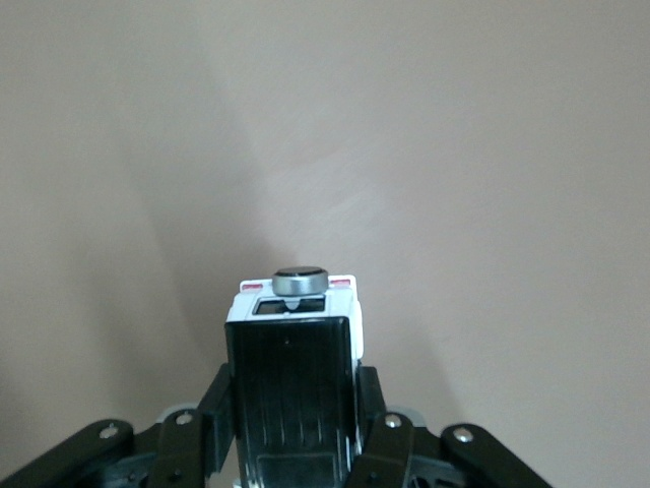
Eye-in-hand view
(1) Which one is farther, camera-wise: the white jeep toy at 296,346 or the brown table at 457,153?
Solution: the brown table
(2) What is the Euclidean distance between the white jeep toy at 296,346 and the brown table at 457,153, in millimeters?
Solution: 197 mm
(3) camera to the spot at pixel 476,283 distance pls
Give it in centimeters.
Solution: 27.6 cm
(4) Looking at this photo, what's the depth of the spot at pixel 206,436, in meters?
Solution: 0.116 m
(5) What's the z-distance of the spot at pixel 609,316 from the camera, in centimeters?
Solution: 28.9 cm
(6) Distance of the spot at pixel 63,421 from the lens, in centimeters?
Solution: 24.2 cm
